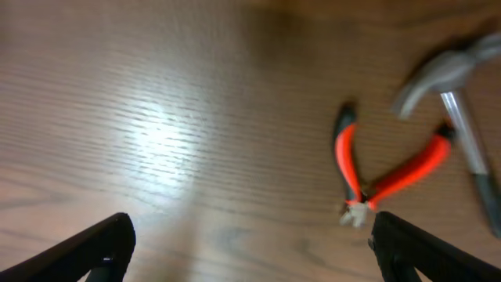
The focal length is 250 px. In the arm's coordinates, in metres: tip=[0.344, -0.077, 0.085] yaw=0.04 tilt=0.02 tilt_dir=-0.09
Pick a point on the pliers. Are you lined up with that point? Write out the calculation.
Pliers: at (346, 157)
Spot straight below the gripper: (246, 129)
Error right in the picture ≈ 0.073 m
Error up in the picture ≈ -0.017 m
Picture right, in the arm's axes = (cos(yaw), sin(yaw)) = (cos(0.04), sin(0.04)) = (0.999, 0.040)
Picture up, in the arm's axes = (-sin(yaw), cos(yaw)) = (-0.040, 0.999)
Move = error right × picture right + error up × picture up = 0.073 × (0.999, 0.040) + (-0.017) × (-0.040, 0.999) = (0.074, -0.014) m
New position = tip + move = (0.344, -0.077) + (0.074, -0.014) = (0.418, -0.091) m
Distance to move = √(0.074² + (-0.014)²) = 0.075 m
Lined up (within 0.02 m)? 0.075 ≥ 0.02, so no
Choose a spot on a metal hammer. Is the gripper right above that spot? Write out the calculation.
Metal hammer: at (457, 101)
Spot straight below the gripper: (246, 129)
Error right in the picture ≈ 0.145 m
Error up in the picture ≈ 0.024 m
Picture right, in the arm's axes = (cos(yaw), sin(yaw)) = (cos(0.04), sin(0.04)) = (0.999, 0.040)
Picture up, in the arm's axes = (-sin(yaw), cos(yaw)) = (-0.040, 0.999)
Move = error right × picture right + error up × picture up = 0.145 × (0.999, 0.040) + 0.024 × (-0.040, 0.999) = (0.144, 0.030) m
New position = tip + move = (0.344, -0.077) + (0.144, 0.030) = (0.488, -0.047) m
Distance to move = √(0.144² + 0.030²) = 0.147 m
Lined up (within 0.02 m)? 0.147 ≥ 0.02, so no
